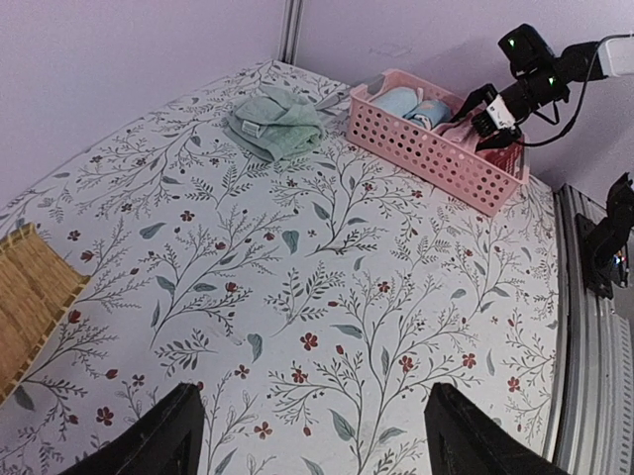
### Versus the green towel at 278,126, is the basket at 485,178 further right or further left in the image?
right

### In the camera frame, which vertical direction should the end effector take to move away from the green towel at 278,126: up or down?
down

